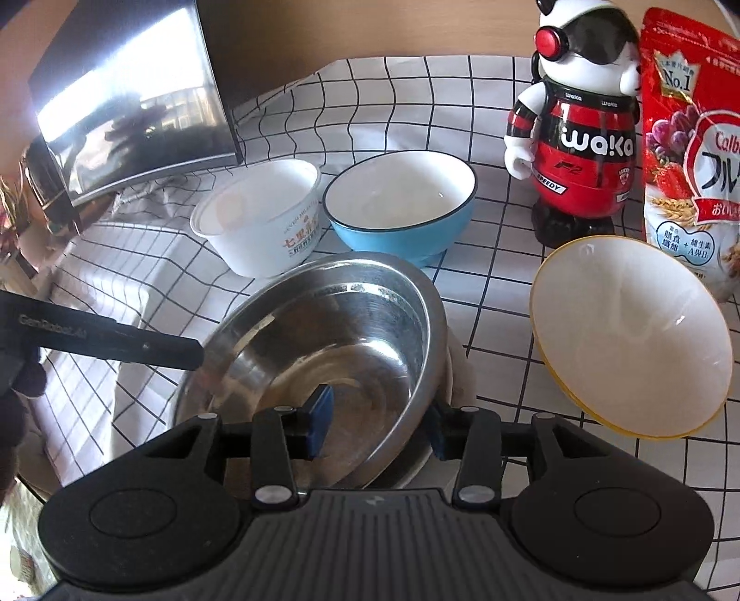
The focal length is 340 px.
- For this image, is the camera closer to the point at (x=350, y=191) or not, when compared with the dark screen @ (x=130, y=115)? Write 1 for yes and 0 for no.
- 1
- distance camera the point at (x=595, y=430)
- Approximately 195 mm
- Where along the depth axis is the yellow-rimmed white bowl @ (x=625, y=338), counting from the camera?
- Approximately 224 mm
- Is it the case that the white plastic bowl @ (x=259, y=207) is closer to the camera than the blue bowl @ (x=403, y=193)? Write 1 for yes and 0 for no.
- 0
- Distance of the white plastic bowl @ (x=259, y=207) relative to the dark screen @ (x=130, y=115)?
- Approximately 319 mm
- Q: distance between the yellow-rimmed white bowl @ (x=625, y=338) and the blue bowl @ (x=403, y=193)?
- Approximately 256 mm
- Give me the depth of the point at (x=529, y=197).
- Approximately 346 mm
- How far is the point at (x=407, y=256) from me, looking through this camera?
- Approximately 286 mm
